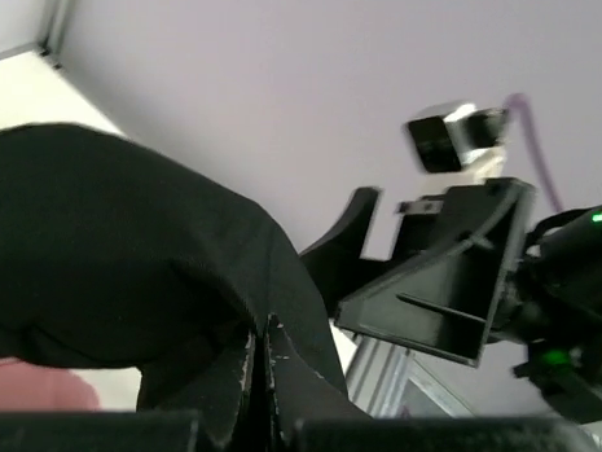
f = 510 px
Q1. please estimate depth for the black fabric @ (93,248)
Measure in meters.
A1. 0.154 m

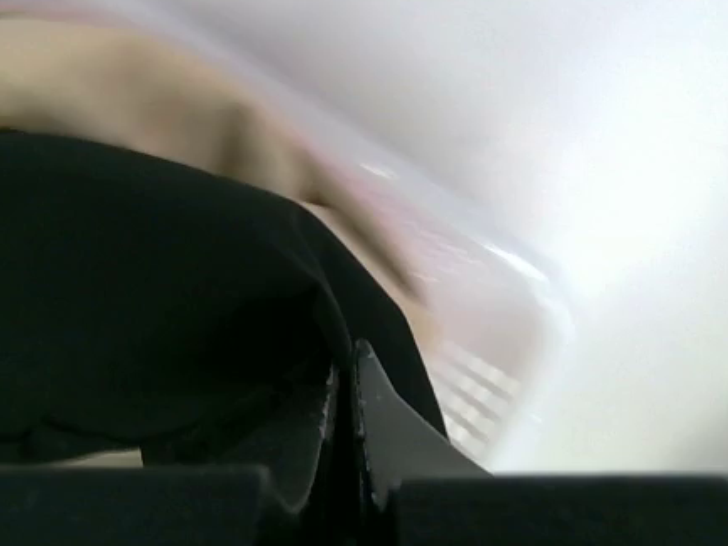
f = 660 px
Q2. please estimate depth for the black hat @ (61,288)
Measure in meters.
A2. 0.162 m

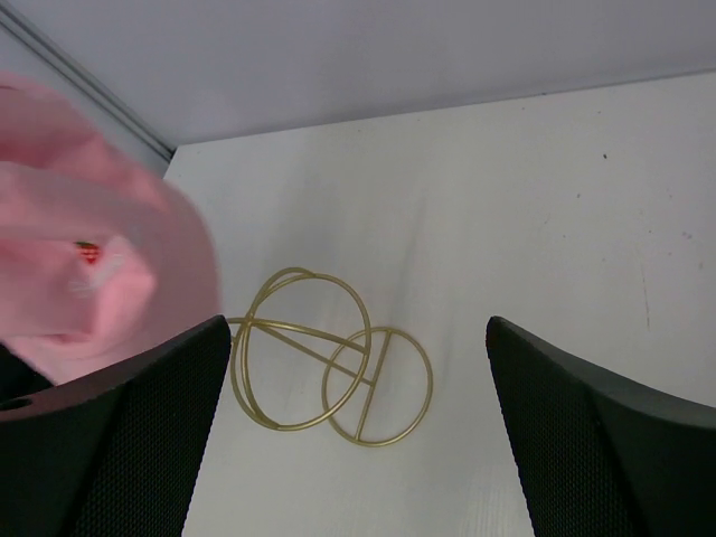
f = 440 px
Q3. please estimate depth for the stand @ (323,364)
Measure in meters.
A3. 0.577 m

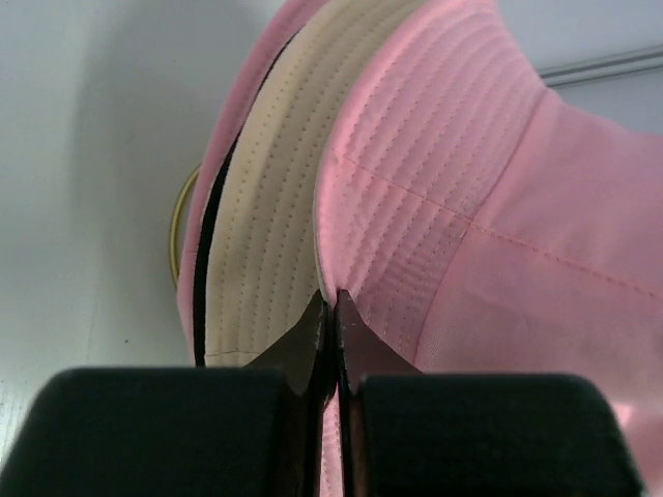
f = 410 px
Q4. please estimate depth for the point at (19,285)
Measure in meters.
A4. 0.177 m

